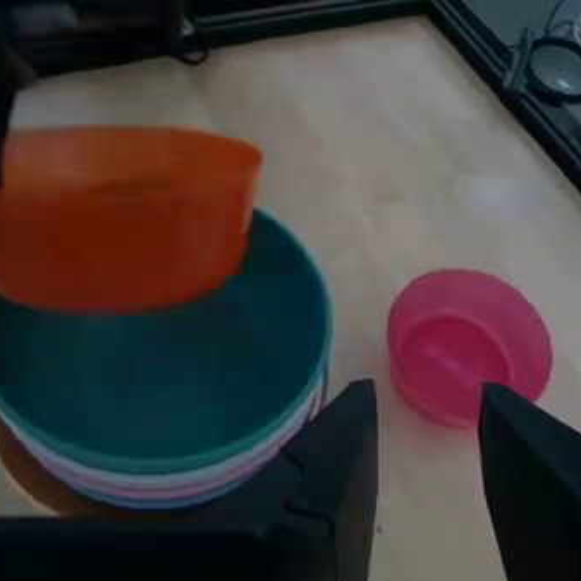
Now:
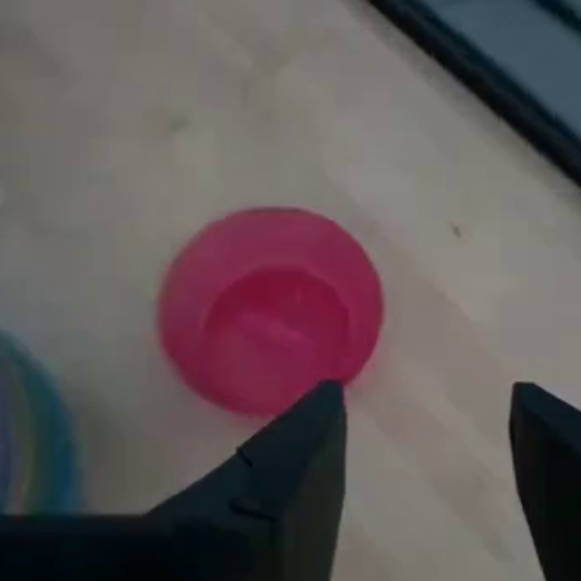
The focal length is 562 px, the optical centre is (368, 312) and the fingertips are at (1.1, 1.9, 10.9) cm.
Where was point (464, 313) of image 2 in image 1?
out of view
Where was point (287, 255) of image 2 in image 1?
[469, 308]
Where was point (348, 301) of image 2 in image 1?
[510, 355]
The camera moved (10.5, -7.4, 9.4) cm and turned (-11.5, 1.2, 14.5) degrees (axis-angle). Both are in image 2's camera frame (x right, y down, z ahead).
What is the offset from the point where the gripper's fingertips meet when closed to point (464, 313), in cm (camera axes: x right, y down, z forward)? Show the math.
Match in image 1: out of view, so can't triangulate
Estimated depth ≈ 34.9 cm
Right of the camera = (x − centre x) × depth / focal length = (464 − 368) × 34.9 / 562 = 6.0 cm
Down from the camera = (y − centre y) × depth / focal length = (313 − 312) × 34.9 / 562 = 0.1 cm
Offset = (right, down, depth) − fingertips = (6.0, 0.1, 34.9) − (1.1, 1.9, 10.9) = (4.9, -1.8, 24.0) cm
Between the fingers? no
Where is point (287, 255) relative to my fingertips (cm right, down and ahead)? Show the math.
Match in image 1: (469, 308)
Lens distortion: small
Corrected for the turn = (469, 308) rotated by (11.5, -1.2, -14.5) degrees = (441, 170)
Shift in x = 441 − 287 = 154 px
Pixels from centre = 441 − 368 = 73 px
Depth = (focal length × move right − pixels from centre × move ahead) / shift = (562 × 10.5 − 73 × 9.4) / 154 = (5901 − 686.2) / 154 = 5214.8 / 154 = 33.9 cm
Right of the camera = (x − centre x) × depth / focal length = (287 − 368) × 33.9 / 562 = -4.9 cm
Down from the camera = (y − centre y) × depth / focal length = (255 − 312) × 33.9 / 562 = -3.4 cm
Offset = (right, down, depth) − fingertips = (-4.9, -3.4, 33.9) − (1.1, 1.9, 10.9) = (-6.0, -5.3, 23.0) cm
Between the fingers? no
